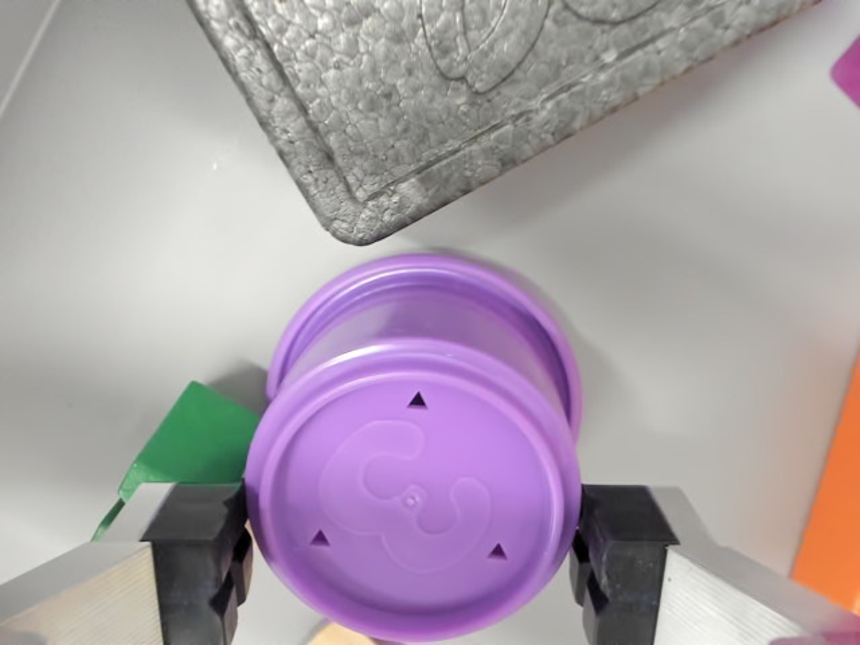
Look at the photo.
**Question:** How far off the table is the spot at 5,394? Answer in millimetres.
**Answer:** Approx. 0 millimetres

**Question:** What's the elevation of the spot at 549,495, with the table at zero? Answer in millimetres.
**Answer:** Approx. 35 millimetres

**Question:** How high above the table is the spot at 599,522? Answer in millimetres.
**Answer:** Approx. 39 millimetres

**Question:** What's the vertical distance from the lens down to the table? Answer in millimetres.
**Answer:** Approx. 125 millimetres

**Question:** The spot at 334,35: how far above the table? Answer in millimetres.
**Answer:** Approx. 25 millimetres

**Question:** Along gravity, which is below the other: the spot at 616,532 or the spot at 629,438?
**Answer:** The spot at 629,438

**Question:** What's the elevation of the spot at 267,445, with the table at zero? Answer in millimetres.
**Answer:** Approx. 31 millimetres

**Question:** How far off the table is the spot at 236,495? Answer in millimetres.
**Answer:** Approx. 30 millimetres

